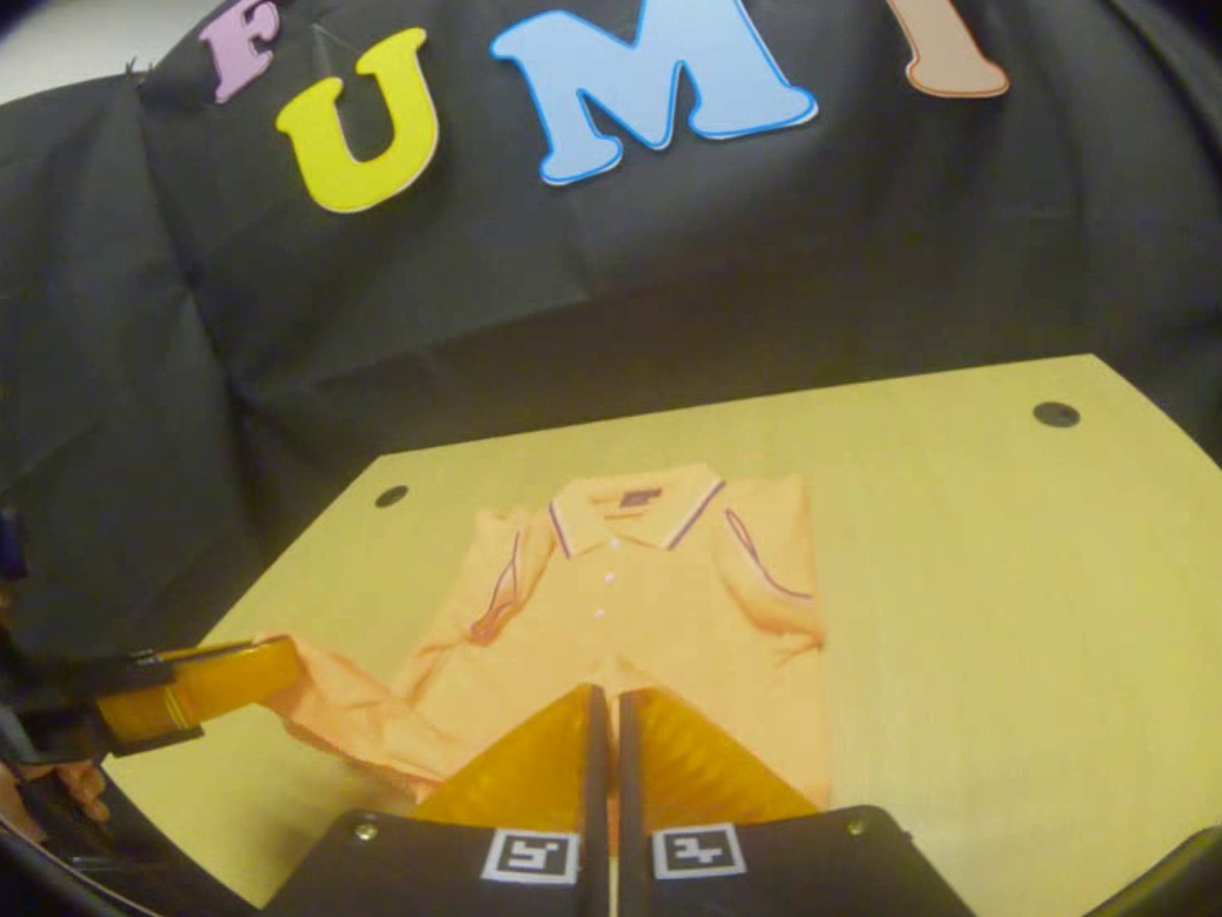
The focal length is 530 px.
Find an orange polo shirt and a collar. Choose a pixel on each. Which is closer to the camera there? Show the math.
Orange polo shirt: at (638, 588), depth ~ 40.1 cm
Collar: at (674, 492), depth ~ 49.0 cm
Depths: 40.1 < 49.0
Answer: orange polo shirt
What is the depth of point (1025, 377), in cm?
48.6
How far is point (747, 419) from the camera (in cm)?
60.0
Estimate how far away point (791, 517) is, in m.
0.398
